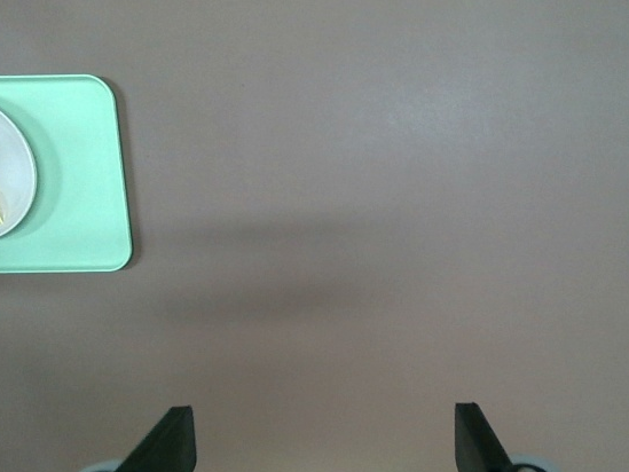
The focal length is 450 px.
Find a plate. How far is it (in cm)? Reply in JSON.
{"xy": [9, 156], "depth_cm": 60.2}
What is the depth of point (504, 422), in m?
0.673
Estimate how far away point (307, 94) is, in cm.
58.0
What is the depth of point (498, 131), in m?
0.583
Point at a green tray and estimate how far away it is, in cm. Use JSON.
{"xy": [75, 229], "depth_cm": 62.4}
